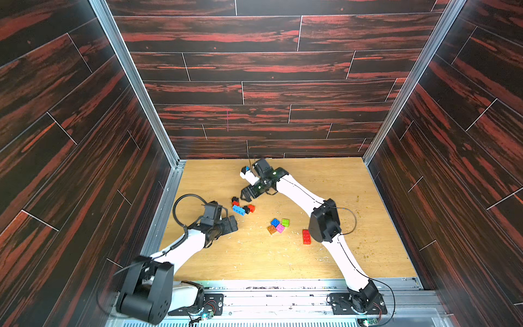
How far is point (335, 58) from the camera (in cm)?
79.5
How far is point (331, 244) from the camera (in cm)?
64.7
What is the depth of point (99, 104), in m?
0.680
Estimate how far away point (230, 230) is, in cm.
81.2
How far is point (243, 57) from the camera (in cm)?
78.8
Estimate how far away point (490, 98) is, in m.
0.575
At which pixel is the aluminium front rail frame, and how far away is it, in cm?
(306, 303), 76.4 cm
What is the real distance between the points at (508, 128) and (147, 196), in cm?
131.0
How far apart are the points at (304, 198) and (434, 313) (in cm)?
66.6
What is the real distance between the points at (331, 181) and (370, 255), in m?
0.421
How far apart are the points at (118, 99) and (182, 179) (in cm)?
50.2
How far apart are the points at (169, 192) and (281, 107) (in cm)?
76.0
